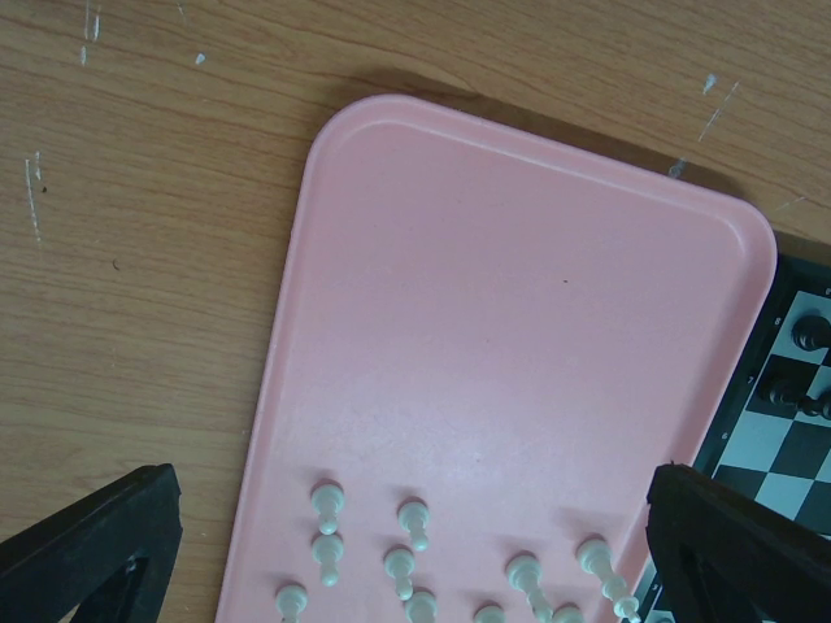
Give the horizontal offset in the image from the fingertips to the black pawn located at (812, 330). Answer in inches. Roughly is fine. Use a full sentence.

Lining my fingers up with the black pawn located at (812, 330) takes a sideways move of 8 in right.

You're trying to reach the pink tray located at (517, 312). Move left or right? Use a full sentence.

In the photo, the pink tray located at (517, 312) is found to the right of the gripper.

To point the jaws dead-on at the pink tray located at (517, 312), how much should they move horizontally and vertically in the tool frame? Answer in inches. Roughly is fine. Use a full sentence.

Aligning the claw with the pink tray located at (517, 312) in the gripper's own frame takes 2 in right and 1 in down.

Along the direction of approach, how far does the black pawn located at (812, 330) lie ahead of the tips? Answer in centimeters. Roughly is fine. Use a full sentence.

Counting only the direction the gripper points, the black pawn located at (812, 330) is ahead of the jaw tips by 15 cm.

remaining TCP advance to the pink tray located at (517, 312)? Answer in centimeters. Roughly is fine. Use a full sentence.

Only counting the approach direction, the pink tray located at (517, 312) is forward of the fingertip plane by 14 cm.

